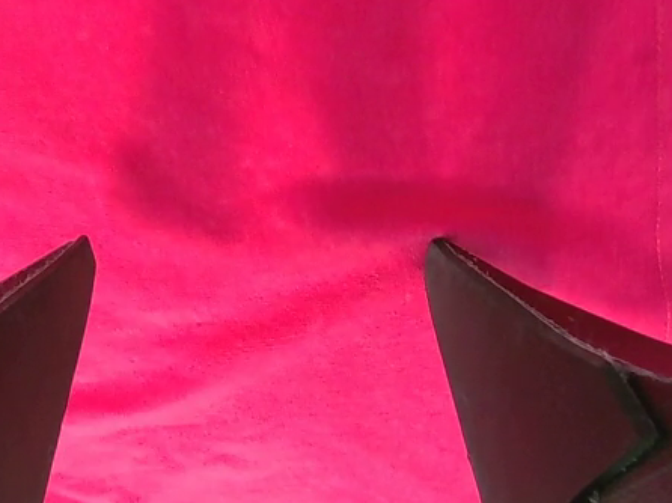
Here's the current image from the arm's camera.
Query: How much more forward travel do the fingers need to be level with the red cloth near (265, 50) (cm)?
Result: 2.5 centimeters.
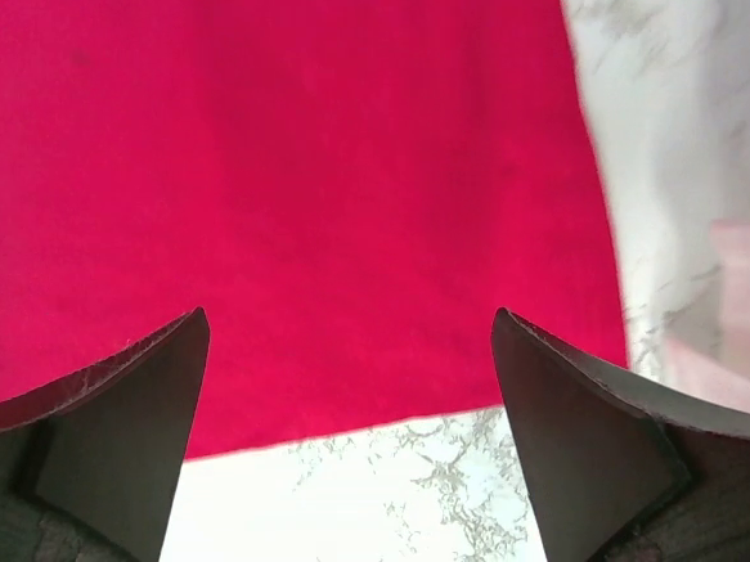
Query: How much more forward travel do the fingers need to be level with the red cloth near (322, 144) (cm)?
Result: 15.2 centimeters.
